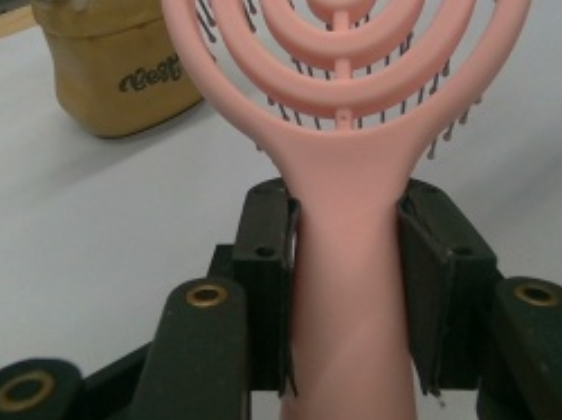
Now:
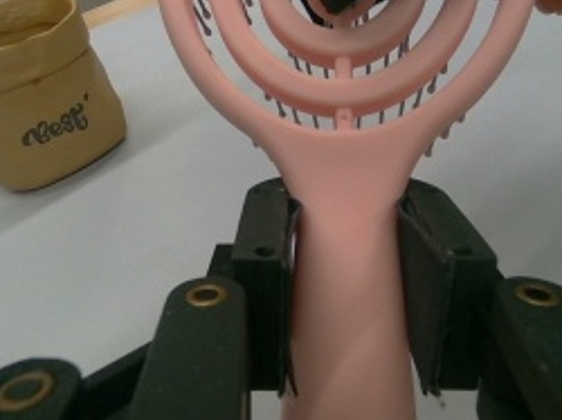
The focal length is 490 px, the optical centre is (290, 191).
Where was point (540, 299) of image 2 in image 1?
on the gripper
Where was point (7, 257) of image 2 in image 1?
[100, 200]
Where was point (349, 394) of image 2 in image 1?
moved
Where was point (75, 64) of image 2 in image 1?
hidden
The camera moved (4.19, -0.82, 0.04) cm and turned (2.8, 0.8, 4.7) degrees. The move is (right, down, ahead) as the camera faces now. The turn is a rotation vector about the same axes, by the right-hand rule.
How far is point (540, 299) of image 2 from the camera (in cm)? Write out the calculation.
Match in image 1: it moves with the camera, so can't triangulate
Depth by eye ≈ 6.6 cm
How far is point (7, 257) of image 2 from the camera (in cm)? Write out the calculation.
Match in image 1: (100, 200)
Lens distortion: small
Corrected for the turn = (100, 200) rotated by (-2.8, -0.8, -4.7) degrees = (94, 240)
Shift in x = 94 − 7 = 87 px
Pixels from centre = 94 − 290 = -196 px
Depth = (focal length × move right − pixels from centre × move ahead) / shift = (490 × 4.19 − (-196) × 0.04) / 87 = (2053.1 − (-7.84)) / 87 = 2060.94 / 87 = 23.7 cm
